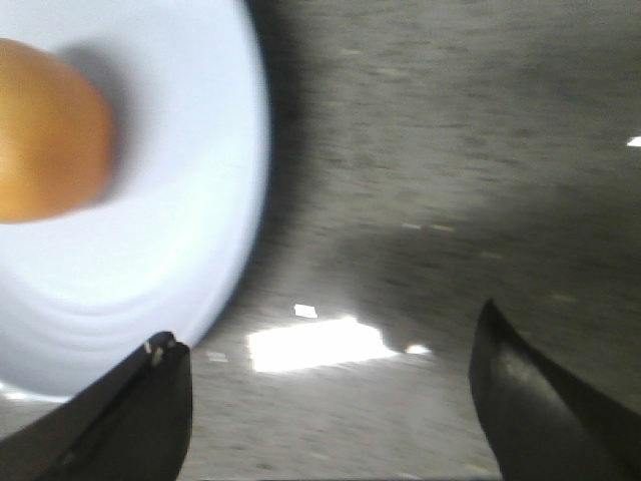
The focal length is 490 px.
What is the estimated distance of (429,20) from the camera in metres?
0.185

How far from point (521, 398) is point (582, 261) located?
0.094 meters

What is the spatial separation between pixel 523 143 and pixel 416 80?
45 millimetres

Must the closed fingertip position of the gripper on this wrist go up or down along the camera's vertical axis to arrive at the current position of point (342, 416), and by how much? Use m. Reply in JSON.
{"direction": "down", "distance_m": 0.042}

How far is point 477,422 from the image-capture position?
0.580 ft

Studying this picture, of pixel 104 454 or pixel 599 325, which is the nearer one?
pixel 104 454

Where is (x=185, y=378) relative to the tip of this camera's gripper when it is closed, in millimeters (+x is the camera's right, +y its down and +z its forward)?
(-33, 2, -3)

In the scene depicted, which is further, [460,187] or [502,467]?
[460,187]

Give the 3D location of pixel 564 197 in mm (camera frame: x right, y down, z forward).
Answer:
(83, -10, 168)

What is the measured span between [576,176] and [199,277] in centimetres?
15.1

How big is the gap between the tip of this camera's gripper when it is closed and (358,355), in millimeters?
79

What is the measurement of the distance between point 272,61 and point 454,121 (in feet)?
0.262

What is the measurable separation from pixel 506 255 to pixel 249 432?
128 millimetres

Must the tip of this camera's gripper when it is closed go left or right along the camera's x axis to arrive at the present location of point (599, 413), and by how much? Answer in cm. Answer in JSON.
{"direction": "right", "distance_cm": 4.0}

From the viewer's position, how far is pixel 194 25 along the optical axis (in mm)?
216

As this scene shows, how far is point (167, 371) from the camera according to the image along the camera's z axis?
10.1cm

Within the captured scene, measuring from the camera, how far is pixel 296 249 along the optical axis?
0.665ft

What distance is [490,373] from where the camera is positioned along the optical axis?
0.336 ft

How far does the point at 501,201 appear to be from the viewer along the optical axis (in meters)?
0.175

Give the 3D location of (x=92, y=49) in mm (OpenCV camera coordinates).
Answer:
(-109, -87, 242)

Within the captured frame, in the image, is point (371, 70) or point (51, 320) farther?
point (51, 320)

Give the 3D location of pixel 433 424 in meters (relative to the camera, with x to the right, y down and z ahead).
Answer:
(0.043, 0.072, 0.182)

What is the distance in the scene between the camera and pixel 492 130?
6.94 inches

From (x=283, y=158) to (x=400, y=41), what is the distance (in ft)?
0.210

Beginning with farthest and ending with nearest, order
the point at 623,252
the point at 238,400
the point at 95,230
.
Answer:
the point at 95,230
the point at 238,400
the point at 623,252

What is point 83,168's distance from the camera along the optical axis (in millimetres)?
192

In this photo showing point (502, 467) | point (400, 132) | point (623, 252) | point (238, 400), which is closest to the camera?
point (502, 467)
